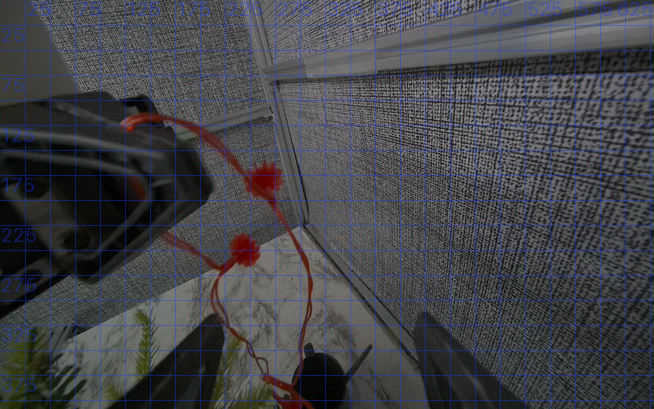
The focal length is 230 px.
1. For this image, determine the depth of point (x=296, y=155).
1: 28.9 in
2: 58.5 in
1
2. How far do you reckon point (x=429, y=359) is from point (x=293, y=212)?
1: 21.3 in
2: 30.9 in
2
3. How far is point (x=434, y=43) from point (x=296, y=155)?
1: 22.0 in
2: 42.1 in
1
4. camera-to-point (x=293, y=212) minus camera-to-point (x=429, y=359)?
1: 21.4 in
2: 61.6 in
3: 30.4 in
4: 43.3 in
3
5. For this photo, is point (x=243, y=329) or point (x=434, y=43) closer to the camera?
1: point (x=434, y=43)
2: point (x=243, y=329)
1
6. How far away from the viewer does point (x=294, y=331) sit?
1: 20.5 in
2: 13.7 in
1
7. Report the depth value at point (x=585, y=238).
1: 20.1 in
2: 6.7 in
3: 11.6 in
2
